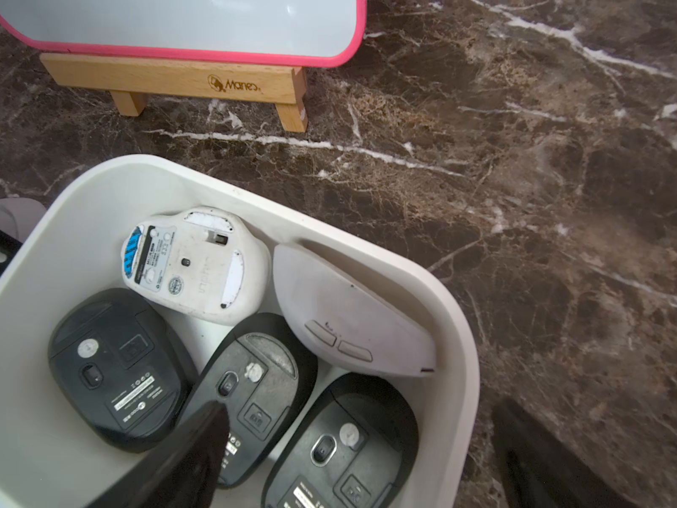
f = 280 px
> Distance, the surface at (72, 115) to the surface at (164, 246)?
Just about 20.3cm.
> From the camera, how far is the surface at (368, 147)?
About 23.1cm from the camera.
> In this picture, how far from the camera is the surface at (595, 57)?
Roughly 22.4cm from the viewpoint.
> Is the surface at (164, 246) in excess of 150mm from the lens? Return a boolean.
true
